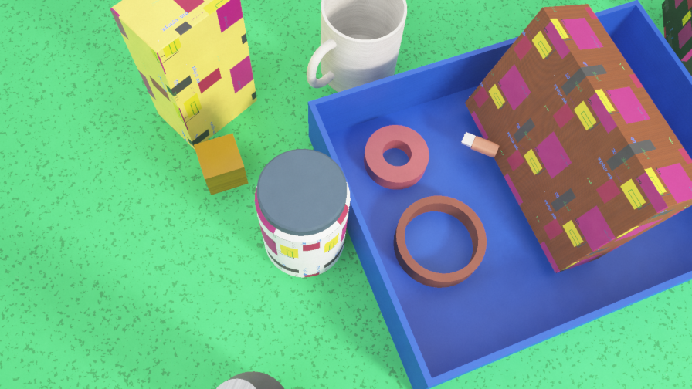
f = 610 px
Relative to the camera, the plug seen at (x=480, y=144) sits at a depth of 651 mm.
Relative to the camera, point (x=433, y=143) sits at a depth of 692 mm.
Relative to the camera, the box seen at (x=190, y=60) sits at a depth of 555 mm.
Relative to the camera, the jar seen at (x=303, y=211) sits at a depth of 506 mm.
